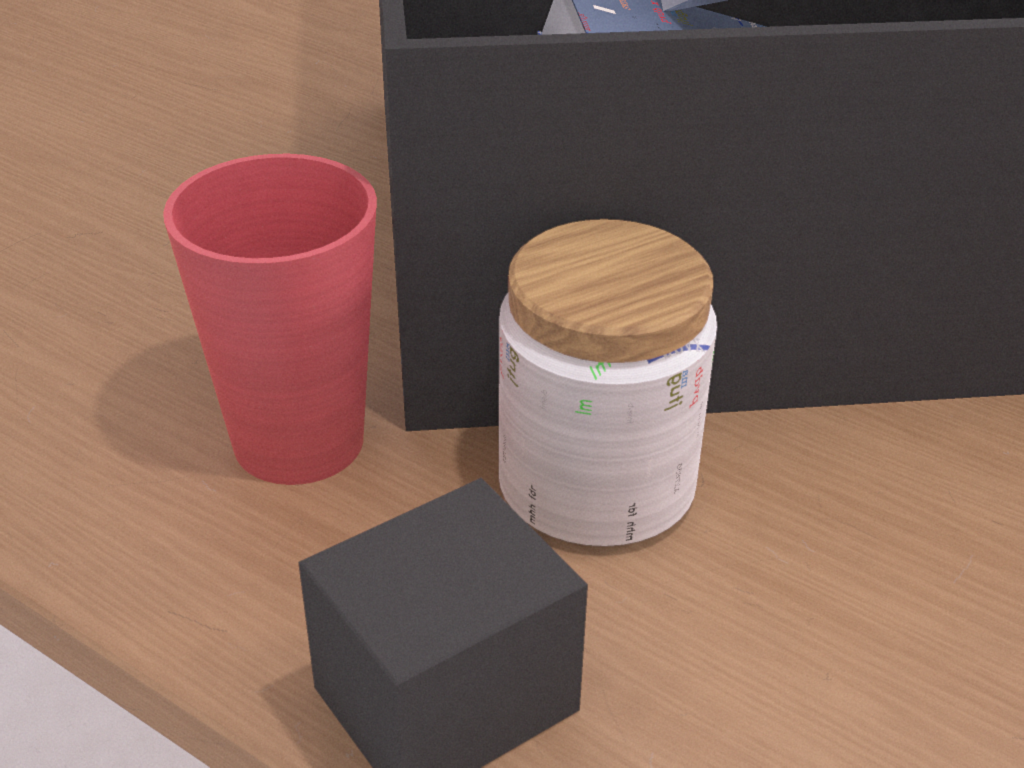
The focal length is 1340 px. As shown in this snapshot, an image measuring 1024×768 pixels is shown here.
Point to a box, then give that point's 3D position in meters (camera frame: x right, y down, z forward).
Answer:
[445,633], at (-0.019, 0.073, 0.392)

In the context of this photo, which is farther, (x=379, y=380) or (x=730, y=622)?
(x=379, y=380)

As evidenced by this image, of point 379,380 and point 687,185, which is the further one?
point 379,380

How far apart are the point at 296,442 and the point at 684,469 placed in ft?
0.487

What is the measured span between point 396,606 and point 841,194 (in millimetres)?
237

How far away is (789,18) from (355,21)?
286 millimetres

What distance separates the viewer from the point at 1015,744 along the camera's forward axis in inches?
17.26

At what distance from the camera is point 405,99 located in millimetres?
465

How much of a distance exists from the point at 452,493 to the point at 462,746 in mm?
80

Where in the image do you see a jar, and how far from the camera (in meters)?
[604,380], 0.452 meters

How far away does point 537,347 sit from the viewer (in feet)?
1.511

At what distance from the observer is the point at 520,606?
40.0 centimetres

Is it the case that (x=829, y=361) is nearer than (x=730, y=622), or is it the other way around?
(x=730, y=622)

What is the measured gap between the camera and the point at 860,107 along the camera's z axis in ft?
1.593

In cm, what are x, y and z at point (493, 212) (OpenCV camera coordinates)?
(-0.7, -6.4, 49.7)

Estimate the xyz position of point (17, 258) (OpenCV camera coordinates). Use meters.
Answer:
(-0.243, -0.062, 0.658)

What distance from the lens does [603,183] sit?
494 millimetres

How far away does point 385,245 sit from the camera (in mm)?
670

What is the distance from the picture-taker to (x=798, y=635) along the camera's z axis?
0.474 meters
